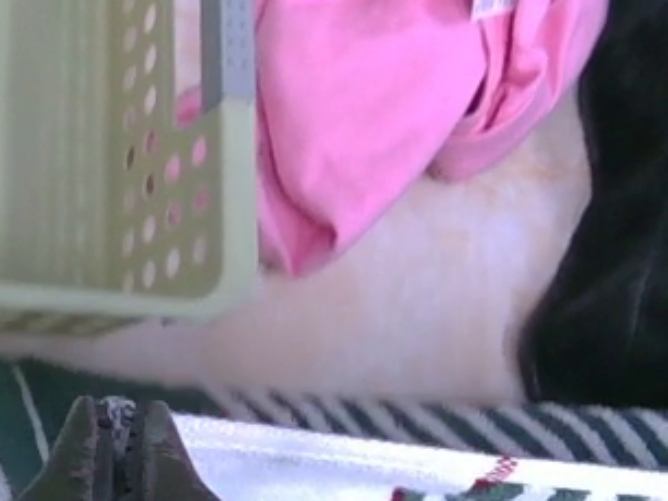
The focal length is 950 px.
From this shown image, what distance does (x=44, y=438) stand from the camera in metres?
0.279

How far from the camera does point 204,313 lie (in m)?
0.249

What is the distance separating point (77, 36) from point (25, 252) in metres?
0.086

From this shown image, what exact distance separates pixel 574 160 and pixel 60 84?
24.9 centimetres

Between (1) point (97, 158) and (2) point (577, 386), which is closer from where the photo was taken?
(1) point (97, 158)

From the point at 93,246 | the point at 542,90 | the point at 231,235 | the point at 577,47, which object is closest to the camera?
the point at 231,235

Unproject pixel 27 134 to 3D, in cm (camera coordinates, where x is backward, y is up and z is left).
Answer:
(-31.8, 4.1, 10.6)

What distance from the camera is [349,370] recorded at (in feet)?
1.224

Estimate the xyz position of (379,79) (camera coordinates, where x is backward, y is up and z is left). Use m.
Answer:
(-0.363, 0.062, -0.015)

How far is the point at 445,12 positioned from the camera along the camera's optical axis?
0.375 meters

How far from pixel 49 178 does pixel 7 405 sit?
8.3cm

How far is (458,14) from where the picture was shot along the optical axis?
0.378 m

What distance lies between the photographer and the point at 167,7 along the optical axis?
0.306 metres

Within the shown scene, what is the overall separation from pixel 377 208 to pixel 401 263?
0.051m

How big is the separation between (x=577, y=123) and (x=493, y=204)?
2.80 inches

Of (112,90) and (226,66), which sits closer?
(226,66)

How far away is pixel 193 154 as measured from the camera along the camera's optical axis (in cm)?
27.9

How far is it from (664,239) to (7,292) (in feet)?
0.972

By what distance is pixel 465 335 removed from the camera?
40.9 centimetres

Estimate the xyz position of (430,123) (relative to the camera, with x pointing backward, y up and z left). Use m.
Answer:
(-0.365, 0.046, -0.033)

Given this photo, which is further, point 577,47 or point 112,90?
point 577,47

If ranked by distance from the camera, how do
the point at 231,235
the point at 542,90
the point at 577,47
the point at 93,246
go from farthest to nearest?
the point at 577,47
the point at 542,90
the point at 93,246
the point at 231,235

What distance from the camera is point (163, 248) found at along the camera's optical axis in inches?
11.30
